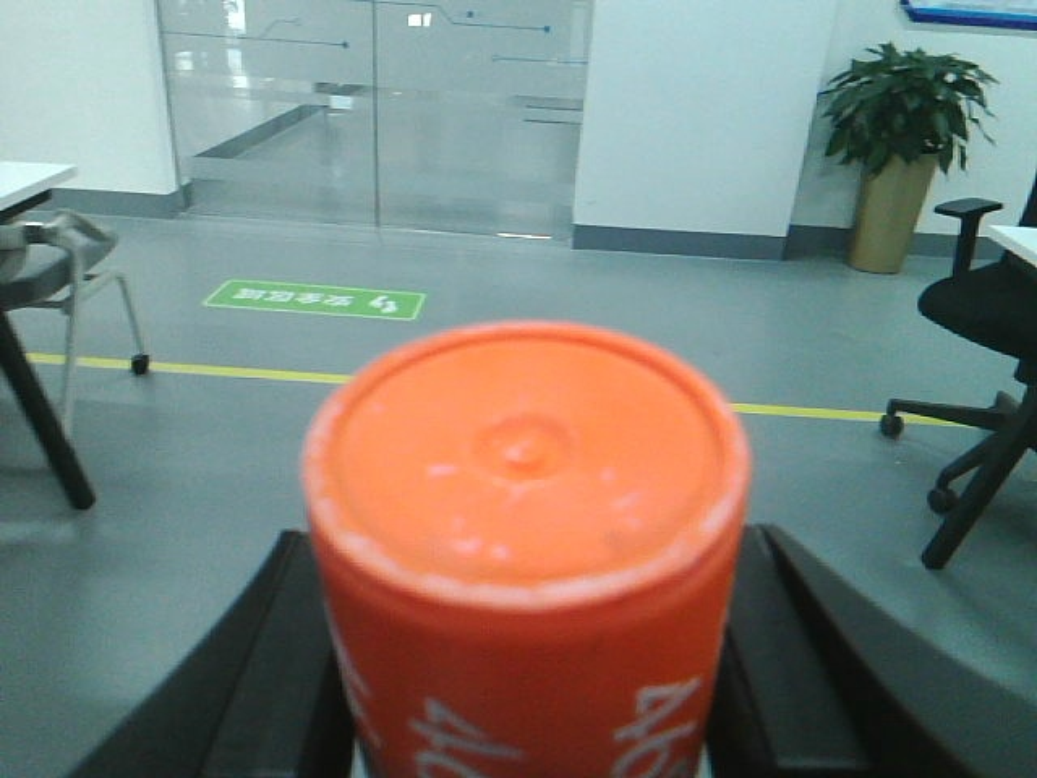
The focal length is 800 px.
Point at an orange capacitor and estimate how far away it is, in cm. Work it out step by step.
Position in the image: (527, 535)
Endpoints: (313, 550), (738, 550)
Size in the image = 738 − 313 = 425 px
True size ≈ 4.1 cm
Distance = focal length × true size ÷ size in the image = 800 × 4.1 ÷ 425 = 7.7 cm
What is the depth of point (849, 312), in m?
3.155
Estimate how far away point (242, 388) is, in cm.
227.7
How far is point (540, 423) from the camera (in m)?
0.086
